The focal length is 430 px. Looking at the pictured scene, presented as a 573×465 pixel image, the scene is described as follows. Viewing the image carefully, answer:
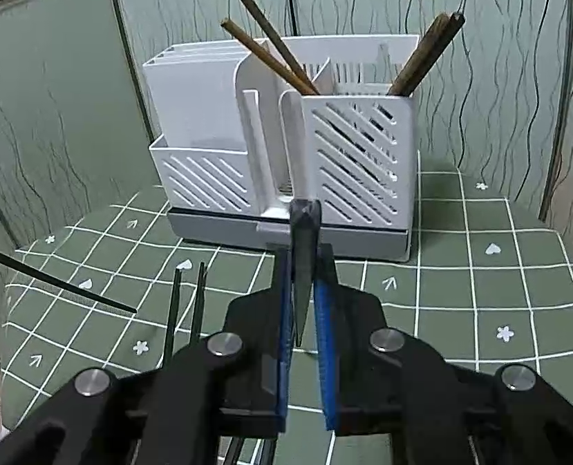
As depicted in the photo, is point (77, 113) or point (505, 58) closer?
point (505, 58)

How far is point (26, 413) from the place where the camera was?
288mm

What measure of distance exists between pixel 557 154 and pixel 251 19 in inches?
22.44

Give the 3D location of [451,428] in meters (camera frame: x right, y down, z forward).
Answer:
(0.026, 0.033, 0.061)

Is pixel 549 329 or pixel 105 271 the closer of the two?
pixel 549 329

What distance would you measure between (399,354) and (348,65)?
1.044ft

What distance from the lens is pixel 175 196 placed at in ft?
1.345

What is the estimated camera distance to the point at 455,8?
1.680 ft

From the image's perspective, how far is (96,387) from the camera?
2.77 inches

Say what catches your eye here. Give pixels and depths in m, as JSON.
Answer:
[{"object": "rack", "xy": [294, 147], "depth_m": 0.332}]

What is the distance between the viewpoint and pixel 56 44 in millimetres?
715

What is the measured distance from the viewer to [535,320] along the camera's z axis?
298 millimetres

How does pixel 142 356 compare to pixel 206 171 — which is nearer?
pixel 142 356

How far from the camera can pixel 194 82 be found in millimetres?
341

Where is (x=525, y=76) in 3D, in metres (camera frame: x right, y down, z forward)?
(0.354, -0.217, 0.522)

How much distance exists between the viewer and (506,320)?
30.8 cm

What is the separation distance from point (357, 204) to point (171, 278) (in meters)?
0.189

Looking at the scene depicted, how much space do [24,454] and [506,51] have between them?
655mm
